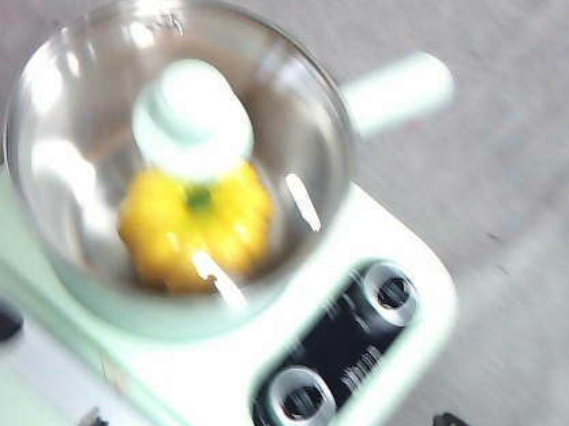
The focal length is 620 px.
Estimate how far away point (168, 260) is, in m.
0.301
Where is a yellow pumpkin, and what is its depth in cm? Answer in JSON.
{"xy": [178, 225], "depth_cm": 30.3}
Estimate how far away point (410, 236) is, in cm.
39.0
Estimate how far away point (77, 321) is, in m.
0.325
